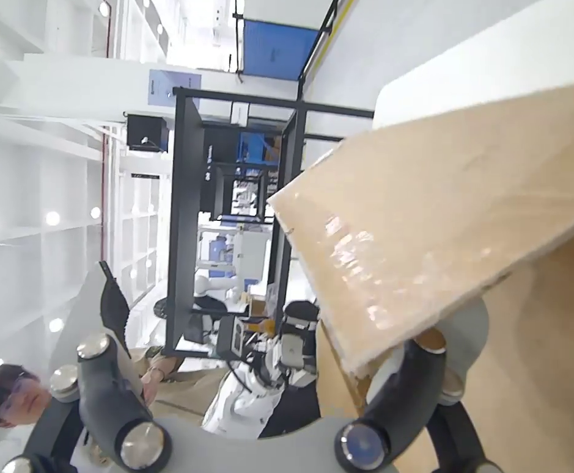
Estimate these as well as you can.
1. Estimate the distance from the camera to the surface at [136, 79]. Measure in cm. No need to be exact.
The range from the camera to the surface at [136, 79] is 281 cm.
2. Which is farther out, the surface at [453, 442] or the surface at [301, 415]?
Looking at the surface at [453, 442] and the surface at [301, 415], the one further back is the surface at [301, 415].
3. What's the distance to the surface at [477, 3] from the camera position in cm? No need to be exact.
The range from the camera to the surface at [477, 3] is 122 cm.
